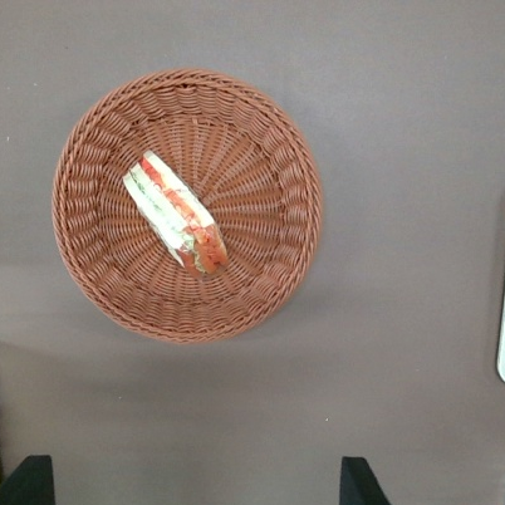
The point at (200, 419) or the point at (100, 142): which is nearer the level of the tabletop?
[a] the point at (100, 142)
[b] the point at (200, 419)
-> b
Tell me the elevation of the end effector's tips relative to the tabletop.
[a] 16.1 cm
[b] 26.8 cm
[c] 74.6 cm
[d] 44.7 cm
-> d
